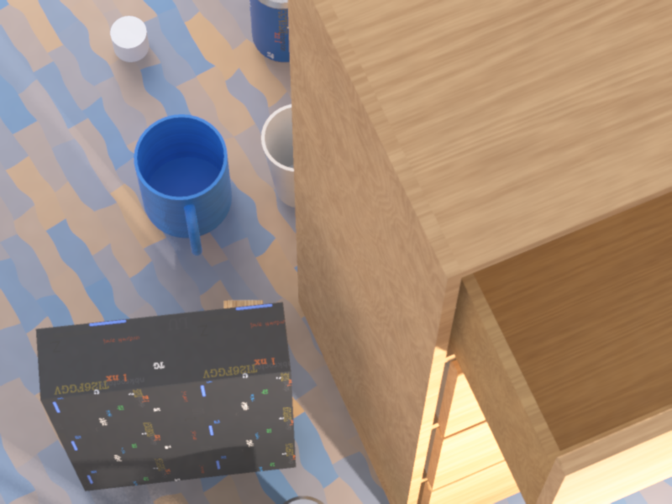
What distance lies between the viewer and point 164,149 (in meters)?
1.843

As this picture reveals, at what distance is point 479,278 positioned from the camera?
1.290 m

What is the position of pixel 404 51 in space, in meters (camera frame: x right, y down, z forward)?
(0.042, -0.123, 1.168)

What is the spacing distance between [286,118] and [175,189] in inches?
5.77

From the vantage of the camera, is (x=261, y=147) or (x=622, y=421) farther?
(x=261, y=147)

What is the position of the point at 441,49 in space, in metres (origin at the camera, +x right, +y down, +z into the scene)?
(0.065, -0.124, 1.169)

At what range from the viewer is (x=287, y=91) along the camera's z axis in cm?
190.4

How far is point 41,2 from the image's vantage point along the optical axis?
193.8 centimetres

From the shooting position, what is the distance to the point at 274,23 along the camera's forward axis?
1.834 m

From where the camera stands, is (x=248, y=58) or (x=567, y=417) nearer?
(x=567, y=417)

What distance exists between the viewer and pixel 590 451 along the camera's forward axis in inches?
42.95

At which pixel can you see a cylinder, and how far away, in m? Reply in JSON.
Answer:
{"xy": [129, 39], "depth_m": 1.890}

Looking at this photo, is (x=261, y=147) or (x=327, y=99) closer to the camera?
(x=327, y=99)

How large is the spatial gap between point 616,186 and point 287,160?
2.472ft

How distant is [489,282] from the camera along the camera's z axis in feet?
4.228

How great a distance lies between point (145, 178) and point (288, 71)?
18.8cm

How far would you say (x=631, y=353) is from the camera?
4.171ft

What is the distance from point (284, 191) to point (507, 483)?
35.8cm
